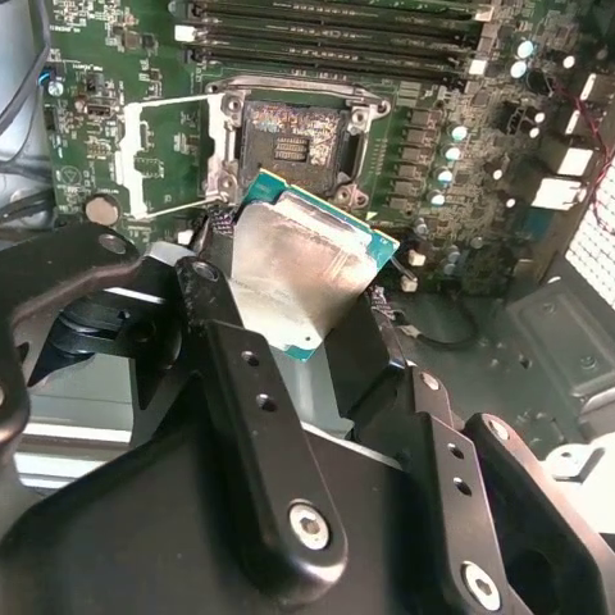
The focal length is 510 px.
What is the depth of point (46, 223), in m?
0.35
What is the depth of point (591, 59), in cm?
26.1
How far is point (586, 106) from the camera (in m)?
0.27
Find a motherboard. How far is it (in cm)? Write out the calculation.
Location: (410, 112)
Edges: (51, 147), (591, 147)
Size in pixels = 591 − 51 = 540 px
True size ≈ 30.1 cm
Distance = focal length × true size ÷ size in pixels = 510 × 30.1 ÷ 540 = 28.4 cm
